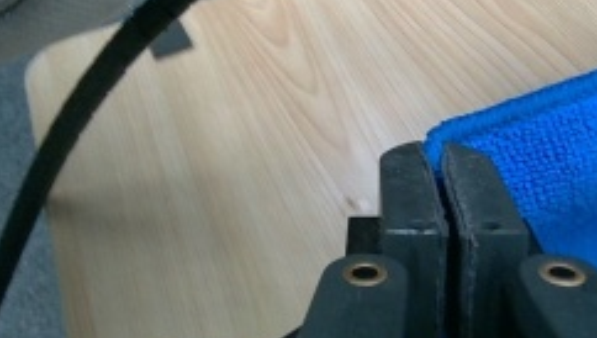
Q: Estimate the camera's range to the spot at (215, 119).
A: Roughly 26.8 centimetres from the viewpoint.
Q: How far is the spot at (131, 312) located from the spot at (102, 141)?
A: Somewhere around 8.9 centimetres.
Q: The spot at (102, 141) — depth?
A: Close to 26.7 centimetres.
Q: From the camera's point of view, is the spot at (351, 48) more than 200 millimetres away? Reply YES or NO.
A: YES
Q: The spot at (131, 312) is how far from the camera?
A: Depth: 21.6 centimetres.
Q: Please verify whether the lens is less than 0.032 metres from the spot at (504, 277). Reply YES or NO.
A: NO
